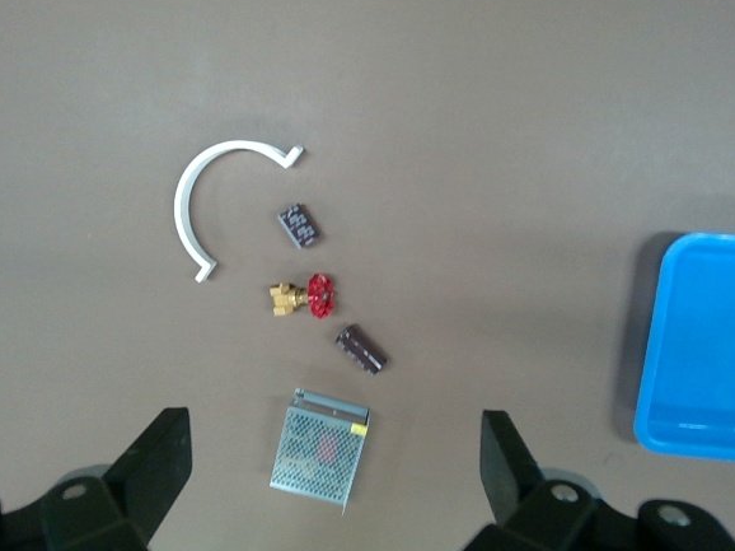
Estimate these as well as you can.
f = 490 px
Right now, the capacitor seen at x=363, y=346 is 16.9 inches from the gripper tips.
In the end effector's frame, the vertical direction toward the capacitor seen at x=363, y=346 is down.
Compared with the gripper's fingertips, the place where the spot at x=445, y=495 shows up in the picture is lower.
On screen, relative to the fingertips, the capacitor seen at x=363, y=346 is higher.
